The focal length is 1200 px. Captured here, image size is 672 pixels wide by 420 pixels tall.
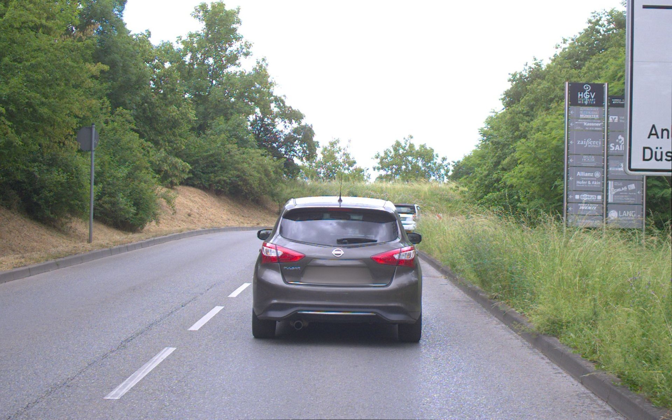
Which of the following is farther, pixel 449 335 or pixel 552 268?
pixel 552 268

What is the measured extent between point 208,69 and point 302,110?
859 cm

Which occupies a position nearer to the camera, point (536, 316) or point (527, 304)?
point (536, 316)

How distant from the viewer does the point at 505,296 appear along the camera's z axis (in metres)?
16.5

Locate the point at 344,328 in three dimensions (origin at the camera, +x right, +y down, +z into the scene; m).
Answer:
(0.11, 1.20, 11.72)

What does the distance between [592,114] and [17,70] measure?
10.9 meters

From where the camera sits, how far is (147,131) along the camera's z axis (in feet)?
158

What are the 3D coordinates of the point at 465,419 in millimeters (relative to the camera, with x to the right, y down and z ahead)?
(932, 1499, 8464)

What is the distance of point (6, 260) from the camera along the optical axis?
2137 centimetres

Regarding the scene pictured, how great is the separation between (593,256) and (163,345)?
537cm

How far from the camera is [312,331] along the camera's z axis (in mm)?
11961

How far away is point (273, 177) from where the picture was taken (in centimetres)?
6237

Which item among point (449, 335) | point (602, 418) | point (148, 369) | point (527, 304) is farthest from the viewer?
point (527, 304)

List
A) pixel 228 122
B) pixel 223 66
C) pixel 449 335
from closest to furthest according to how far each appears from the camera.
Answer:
pixel 449 335 < pixel 228 122 < pixel 223 66

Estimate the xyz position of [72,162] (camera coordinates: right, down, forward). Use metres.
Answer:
(-6.86, -1.13, 31.53)

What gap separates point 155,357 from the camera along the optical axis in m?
11.2

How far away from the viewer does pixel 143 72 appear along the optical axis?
4523 centimetres

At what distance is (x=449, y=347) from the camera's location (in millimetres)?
12617

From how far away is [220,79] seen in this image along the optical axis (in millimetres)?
65553

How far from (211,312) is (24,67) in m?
9.54

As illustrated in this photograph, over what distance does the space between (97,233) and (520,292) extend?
762 inches

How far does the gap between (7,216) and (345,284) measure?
720 inches

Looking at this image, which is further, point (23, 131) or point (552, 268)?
point (23, 131)
